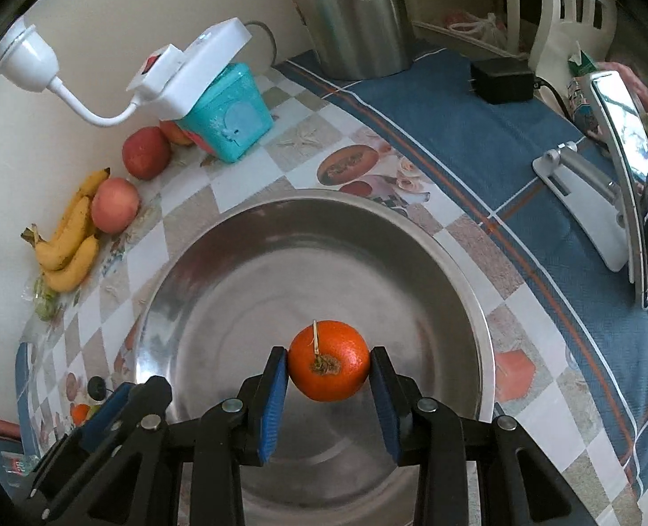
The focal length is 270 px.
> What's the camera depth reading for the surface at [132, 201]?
Approx. 27.4 centimeters.
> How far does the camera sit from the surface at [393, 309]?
Approx. 15.5 centimeters.
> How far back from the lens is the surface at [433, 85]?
Approx. 23.7 centimeters.
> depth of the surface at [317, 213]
Approx. 17.3 centimeters.
